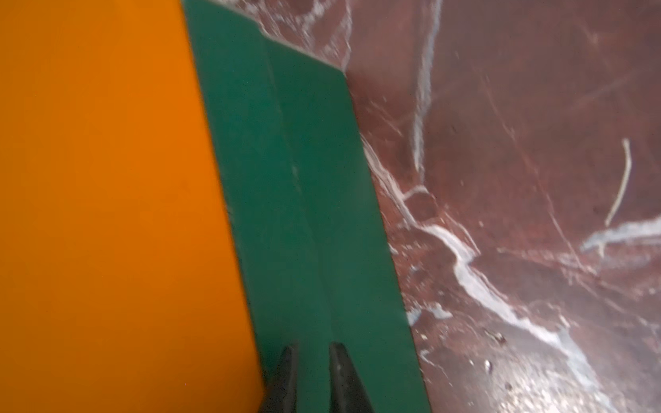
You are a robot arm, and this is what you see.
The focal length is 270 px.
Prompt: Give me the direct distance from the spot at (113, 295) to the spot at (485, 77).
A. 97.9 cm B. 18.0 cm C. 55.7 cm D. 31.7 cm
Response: B.

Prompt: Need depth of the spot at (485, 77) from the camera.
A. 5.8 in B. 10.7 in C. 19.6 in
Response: A.

